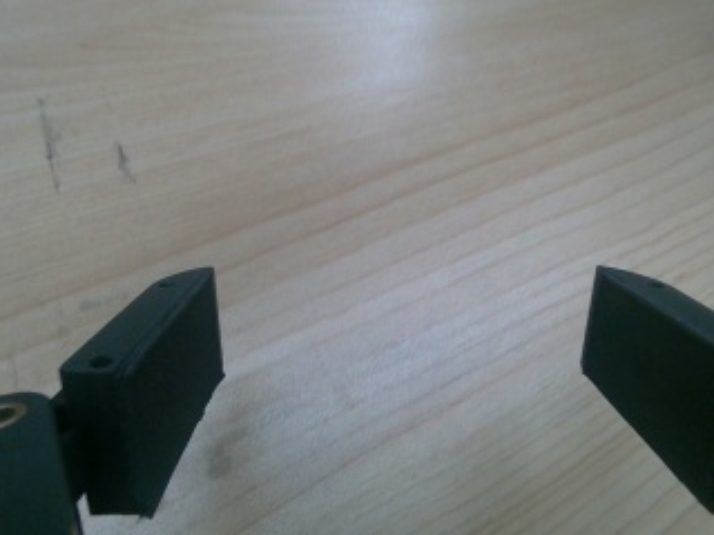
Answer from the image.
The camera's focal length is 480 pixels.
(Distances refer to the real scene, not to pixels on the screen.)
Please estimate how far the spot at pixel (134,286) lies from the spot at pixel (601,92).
The real-world distance between the spot at pixel (134,286) and the spot at pixel (601,92) is approximately 189 millimeters.

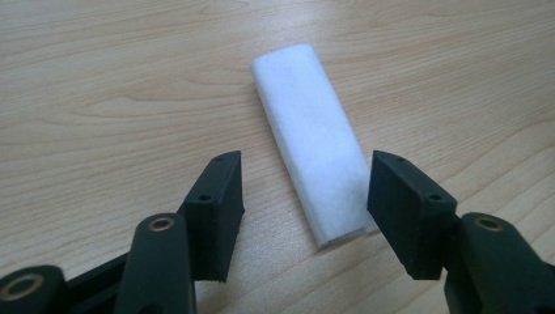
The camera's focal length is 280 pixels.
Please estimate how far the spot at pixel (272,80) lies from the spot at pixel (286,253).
The real-world distance between the spot at pixel (272,80) and the spot at pixel (286,253) is approximately 74 millimeters.

